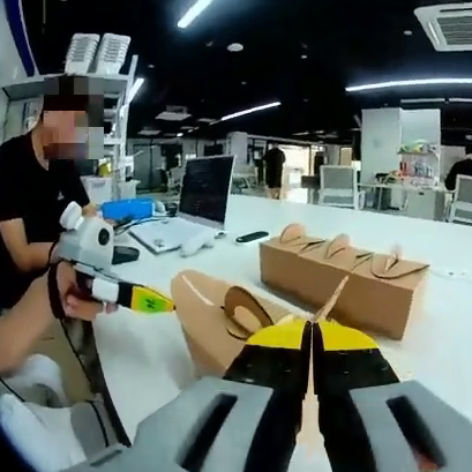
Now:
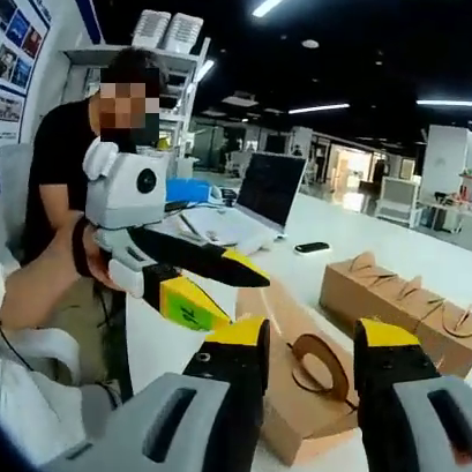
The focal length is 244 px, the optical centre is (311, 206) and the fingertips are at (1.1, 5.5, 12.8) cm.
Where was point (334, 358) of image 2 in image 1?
[261, 309]
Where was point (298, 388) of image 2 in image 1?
[232, 338]
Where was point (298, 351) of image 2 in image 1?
[230, 309]
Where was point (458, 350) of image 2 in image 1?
[391, 292]
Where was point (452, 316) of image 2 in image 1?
[379, 262]
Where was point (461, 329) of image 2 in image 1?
[390, 272]
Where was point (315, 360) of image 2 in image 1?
[244, 312]
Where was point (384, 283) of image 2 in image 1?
[314, 248]
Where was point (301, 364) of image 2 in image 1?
[233, 319]
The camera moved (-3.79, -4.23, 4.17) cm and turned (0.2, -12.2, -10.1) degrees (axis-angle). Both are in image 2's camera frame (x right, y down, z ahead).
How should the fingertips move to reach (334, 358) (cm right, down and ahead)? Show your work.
Match in image 1: (261, 309)
Lens distortion: too large to triangulate
Depth ≈ 15.4 cm
Right of the camera ≈ 1.7 cm
Down from the camera ≈ 11.2 cm
Offset = (right, down, depth) − fingertips = (1.7, 11.2, 15.4) − (1.1, 5.5, 12.8) = (0.6, 5.7, 2.6) cm
If I closed now, would that point be between the fingertips? no
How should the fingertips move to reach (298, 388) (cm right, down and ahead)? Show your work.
Match in image 1: (232, 338)
Lens distortion: too large to triangulate
Depth ≈ 15.3 cm
Right of the camera ≈ -1.0 cm
Down from the camera ≈ 14.3 cm
Offset = (right, down, depth) − fingertips = (-1.0, 14.3, 15.3) − (1.1, 5.5, 12.8) = (-2.1, 8.8, 2.5) cm
If I closed now, would that point be between the fingertips? no
